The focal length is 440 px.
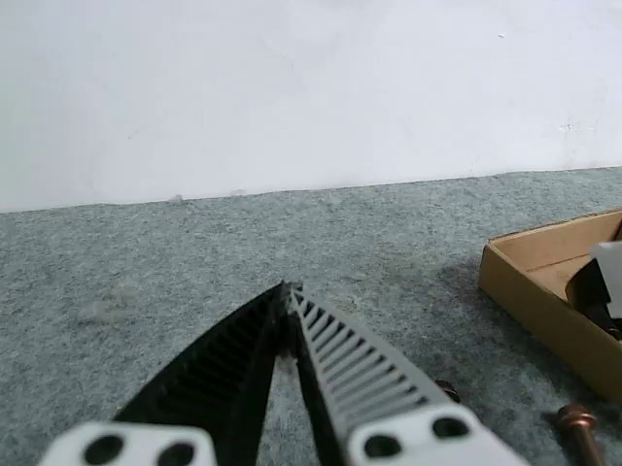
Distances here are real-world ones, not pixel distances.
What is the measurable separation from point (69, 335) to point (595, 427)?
12.79 inches

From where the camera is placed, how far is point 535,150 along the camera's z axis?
0.524m

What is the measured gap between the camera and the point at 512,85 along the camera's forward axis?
1.554ft

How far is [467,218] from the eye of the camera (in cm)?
43.5

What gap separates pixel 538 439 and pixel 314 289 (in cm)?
17.1

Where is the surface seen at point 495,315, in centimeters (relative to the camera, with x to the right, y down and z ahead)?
(13.3, 5.9, 31.6)

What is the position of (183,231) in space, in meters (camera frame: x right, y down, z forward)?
(-0.119, -0.001, 0.408)

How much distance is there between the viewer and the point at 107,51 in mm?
380

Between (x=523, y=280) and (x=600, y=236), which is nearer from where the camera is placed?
(x=523, y=280)

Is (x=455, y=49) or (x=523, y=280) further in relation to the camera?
(x=455, y=49)

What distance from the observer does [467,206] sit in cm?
45.7

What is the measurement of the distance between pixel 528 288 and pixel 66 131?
1.348ft

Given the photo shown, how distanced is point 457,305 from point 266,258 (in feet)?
0.514

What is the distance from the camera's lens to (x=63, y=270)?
356mm

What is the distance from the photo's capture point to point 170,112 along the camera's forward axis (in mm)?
417

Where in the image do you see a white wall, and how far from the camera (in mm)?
(311, 87), 431 mm

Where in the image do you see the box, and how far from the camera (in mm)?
[544, 292], 283 mm

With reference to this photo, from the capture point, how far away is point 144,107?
0.410 m

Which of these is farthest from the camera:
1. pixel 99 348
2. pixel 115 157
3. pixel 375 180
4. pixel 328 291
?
pixel 375 180
